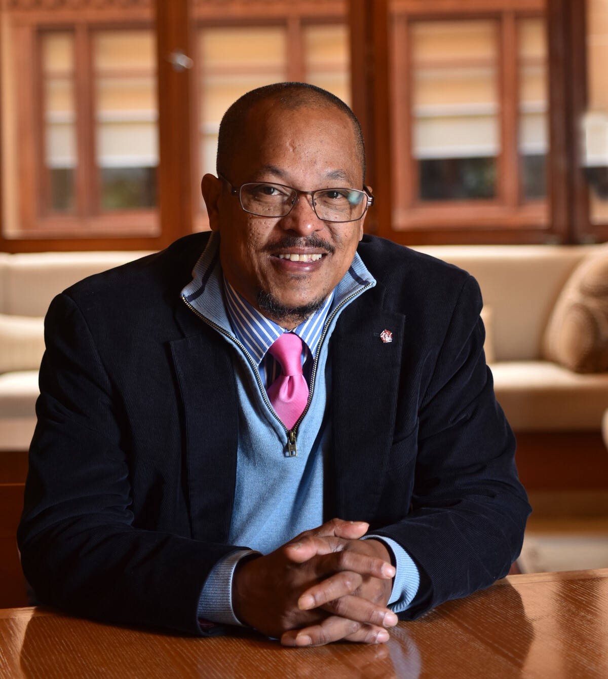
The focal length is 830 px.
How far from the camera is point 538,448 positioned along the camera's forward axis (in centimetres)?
376

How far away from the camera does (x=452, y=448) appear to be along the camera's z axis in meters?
1.28

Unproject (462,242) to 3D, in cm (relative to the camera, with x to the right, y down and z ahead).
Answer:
(92, -56, 483)

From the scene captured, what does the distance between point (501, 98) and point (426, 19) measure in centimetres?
64

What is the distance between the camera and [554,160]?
474 cm

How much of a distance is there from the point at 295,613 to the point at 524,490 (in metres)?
0.52

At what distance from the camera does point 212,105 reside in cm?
496

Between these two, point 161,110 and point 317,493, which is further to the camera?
point 161,110

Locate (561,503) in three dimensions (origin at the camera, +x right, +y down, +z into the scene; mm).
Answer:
(1169, 746, 3766)

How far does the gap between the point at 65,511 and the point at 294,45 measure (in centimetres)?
436

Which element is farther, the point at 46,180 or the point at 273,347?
the point at 46,180

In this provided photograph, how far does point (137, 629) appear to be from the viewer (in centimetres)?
95

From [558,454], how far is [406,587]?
2.97 m

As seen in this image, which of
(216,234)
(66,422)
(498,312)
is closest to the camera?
(66,422)

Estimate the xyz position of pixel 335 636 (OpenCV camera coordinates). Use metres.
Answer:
(0.03, 0.32, 0.89)

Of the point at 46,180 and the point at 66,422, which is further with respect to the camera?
the point at 46,180

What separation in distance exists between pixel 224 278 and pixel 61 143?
13.3 feet

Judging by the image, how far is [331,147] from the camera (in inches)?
50.1

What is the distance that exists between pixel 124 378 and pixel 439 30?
4.26 metres

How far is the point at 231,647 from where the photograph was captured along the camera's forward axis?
0.89m

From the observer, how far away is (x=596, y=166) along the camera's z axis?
468 cm

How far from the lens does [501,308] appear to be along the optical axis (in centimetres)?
435

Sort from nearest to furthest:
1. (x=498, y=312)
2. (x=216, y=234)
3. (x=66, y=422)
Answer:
(x=66, y=422) < (x=216, y=234) < (x=498, y=312)
